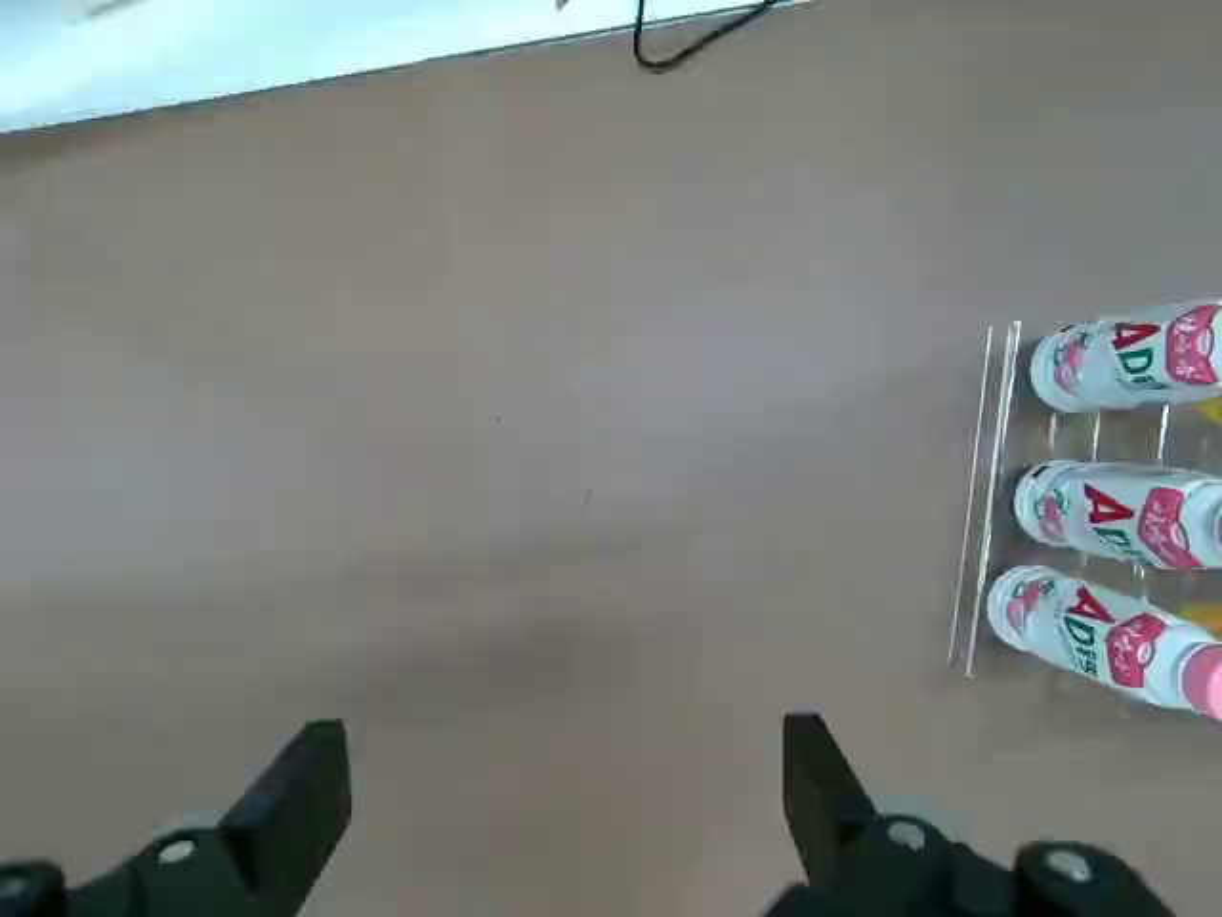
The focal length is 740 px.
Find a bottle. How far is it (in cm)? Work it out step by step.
Position in the image: (1127, 514)
Edges: (1113, 559), (1124, 462)
Size in pixels = √((1124 - 1113)² + (559 - 462)²) = 98 px
Actual size ≈ 7.1 cm
Depth = focal length × actual size / size in pixels = 740 × 7.1 / 98 = 53.6 cm
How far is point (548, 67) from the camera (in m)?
0.613
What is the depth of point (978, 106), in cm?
60.6
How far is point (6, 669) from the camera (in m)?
0.633
